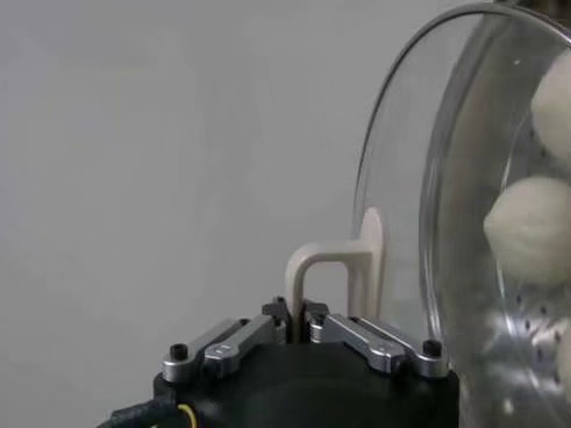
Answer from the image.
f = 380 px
Pixel (0, 398) appears at a camera distance of 536 mm.
The distance from the camera to pixel (406, 34) is 528 mm.
distance from pixel (322, 206) to pixel (0, 398) is roughly 546 mm
